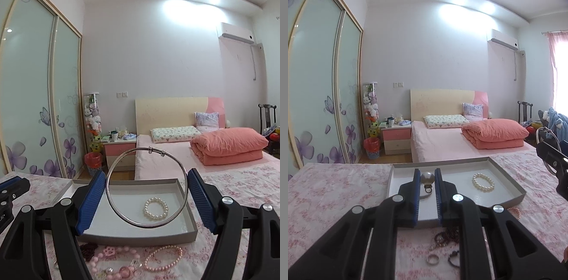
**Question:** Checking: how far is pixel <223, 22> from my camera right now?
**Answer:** 1.70 m.

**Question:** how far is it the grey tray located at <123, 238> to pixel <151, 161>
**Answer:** 1.18 m.

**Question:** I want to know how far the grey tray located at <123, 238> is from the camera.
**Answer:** 0.21 m.

